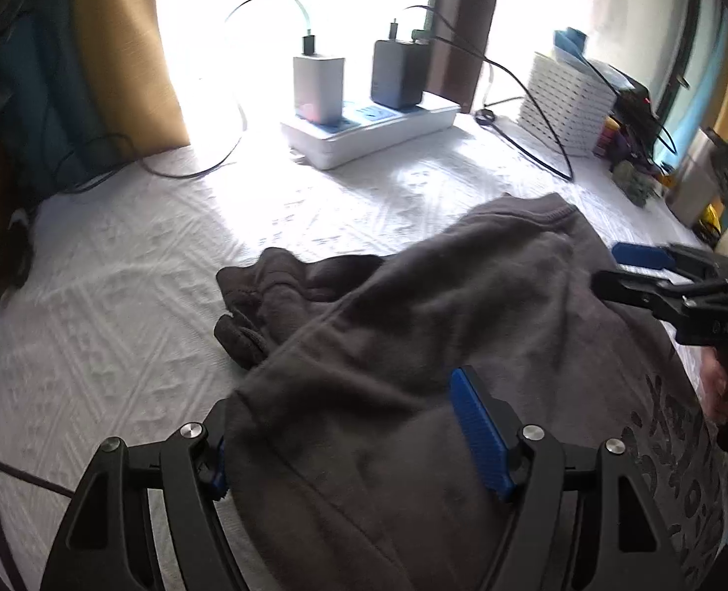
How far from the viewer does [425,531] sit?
7.3 cm

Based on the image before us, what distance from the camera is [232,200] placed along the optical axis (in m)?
0.19

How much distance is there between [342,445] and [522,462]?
0.184ft

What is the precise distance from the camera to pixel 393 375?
0.10 metres

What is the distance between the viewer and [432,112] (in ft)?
0.81

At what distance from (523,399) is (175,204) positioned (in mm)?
242

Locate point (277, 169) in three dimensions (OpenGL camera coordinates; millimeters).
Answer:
(-68, 99, -216)

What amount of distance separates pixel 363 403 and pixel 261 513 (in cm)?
5.1

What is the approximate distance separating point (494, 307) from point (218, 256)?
14.5cm

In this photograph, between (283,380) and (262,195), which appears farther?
(262,195)

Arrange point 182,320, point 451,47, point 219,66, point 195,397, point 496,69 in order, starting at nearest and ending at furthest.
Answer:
point 195,397
point 182,320
point 219,66
point 451,47
point 496,69

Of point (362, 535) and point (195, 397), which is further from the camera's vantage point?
point (195, 397)

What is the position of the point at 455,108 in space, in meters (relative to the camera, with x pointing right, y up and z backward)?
(0.096, 0.197, -0.266)

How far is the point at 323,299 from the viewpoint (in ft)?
0.41

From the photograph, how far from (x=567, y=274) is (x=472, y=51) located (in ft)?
1.09

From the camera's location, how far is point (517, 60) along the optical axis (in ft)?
0.92

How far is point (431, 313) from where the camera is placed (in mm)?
117

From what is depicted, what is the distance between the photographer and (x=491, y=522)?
0.07 meters

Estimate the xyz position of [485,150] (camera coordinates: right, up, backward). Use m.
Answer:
(0.120, 0.143, -0.257)

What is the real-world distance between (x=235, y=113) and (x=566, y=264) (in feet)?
1.15

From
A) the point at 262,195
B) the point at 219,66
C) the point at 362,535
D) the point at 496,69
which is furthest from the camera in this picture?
the point at 496,69

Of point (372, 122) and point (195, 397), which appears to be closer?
point (195, 397)

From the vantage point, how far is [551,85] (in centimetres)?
24.0
